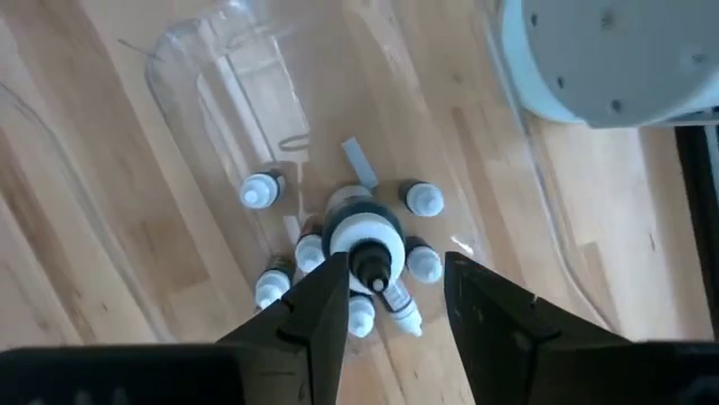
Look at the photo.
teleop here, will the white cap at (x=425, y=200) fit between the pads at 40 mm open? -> yes
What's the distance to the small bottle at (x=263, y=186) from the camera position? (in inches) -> 7.0 in
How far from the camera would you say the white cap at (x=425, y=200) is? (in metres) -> 0.196 m
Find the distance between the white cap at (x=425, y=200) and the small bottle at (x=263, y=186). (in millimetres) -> 84 mm
